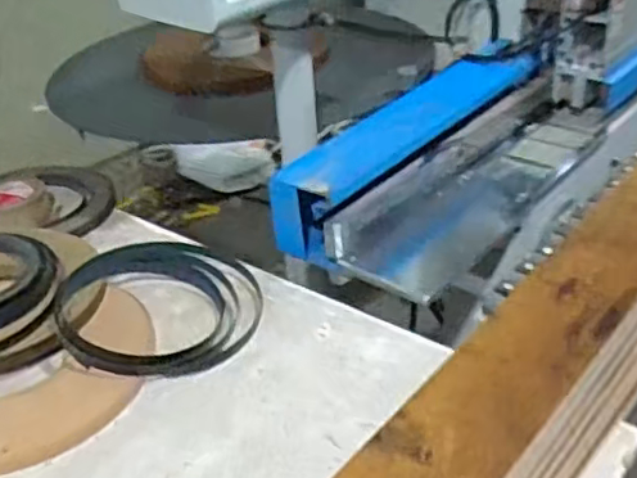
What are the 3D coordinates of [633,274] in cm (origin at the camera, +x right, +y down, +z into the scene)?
(29.8, 3.3, 73.1)

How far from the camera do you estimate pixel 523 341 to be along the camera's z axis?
658 millimetres

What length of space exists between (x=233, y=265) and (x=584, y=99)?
636 millimetres

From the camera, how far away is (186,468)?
0.73 metres

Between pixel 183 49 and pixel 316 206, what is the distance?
0.82 meters

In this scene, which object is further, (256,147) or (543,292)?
(256,147)

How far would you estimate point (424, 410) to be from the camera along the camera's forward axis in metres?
0.60

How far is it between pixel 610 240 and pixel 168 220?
2.10m

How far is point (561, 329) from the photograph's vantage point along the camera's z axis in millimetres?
663

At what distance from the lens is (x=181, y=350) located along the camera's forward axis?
2.856ft

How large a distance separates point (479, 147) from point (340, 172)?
29.4 cm

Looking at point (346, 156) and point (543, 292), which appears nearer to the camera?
point (543, 292)

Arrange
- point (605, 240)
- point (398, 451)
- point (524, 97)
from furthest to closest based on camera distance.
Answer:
point (524, 97), point (605, 240), point (398, 451)

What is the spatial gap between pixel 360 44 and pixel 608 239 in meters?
0.91

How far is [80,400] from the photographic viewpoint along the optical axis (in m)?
0.81

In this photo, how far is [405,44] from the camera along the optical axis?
5.226 feet

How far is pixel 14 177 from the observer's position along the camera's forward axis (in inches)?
46.69

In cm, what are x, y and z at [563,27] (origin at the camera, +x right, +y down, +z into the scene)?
(37.3, -32.2, 118.1)

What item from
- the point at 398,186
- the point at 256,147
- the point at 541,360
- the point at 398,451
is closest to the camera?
the point at 398,451

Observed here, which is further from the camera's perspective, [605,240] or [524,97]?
[524,97]

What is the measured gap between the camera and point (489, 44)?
51.94 inches

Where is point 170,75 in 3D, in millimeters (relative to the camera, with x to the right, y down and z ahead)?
(-314, -347, 1635)

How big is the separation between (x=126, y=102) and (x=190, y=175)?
1.16 metres
